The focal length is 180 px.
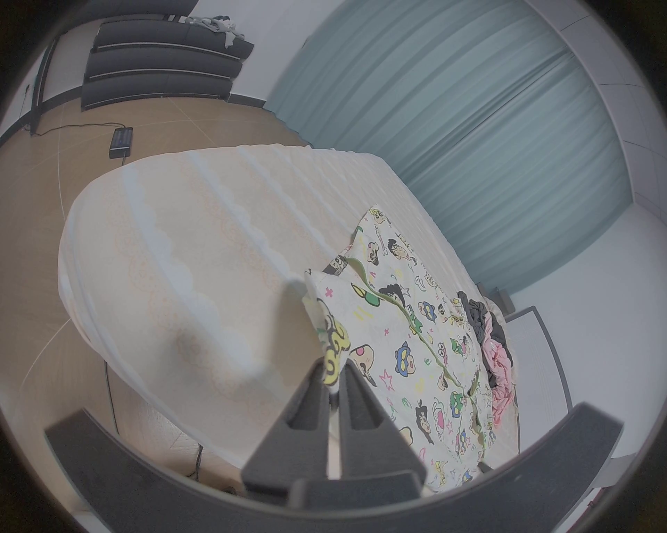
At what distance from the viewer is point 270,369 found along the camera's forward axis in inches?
4.23

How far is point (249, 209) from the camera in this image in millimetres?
167

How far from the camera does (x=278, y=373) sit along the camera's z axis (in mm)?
109

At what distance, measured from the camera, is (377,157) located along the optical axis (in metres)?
1.09

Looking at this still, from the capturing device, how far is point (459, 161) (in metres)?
1.15

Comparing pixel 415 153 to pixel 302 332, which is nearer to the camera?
pixel 302 332

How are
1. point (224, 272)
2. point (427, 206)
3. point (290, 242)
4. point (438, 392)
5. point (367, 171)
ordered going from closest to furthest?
1. point (224, 272)
2. point (290, 242)
3. point (438, 392)
4. point (367, 171)
5. point (427, 206)

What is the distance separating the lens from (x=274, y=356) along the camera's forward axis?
0.372ft

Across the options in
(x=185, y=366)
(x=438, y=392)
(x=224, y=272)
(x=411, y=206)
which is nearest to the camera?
(x=185, y=366)

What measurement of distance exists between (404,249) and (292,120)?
185.9 centimetres

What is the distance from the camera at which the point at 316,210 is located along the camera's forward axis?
0.25 meters

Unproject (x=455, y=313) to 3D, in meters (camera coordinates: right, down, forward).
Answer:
(0.329, 0.126, 0.416)

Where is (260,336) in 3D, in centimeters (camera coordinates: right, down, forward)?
(-5.0, 4.8, 11.5)

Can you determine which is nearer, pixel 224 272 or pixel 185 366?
pixel 185 366

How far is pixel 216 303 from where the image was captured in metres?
0.11

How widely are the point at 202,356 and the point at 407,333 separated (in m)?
0.22

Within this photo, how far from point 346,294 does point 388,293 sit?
0.11 meters

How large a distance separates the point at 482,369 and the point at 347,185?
73.0cm

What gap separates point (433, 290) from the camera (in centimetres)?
38.1

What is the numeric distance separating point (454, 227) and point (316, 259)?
1721 mm

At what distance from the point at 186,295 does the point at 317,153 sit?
417mm

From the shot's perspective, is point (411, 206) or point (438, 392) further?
point (411, 206)

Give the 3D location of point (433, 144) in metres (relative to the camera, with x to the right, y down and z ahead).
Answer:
(0.821, -0.992, 1.175)
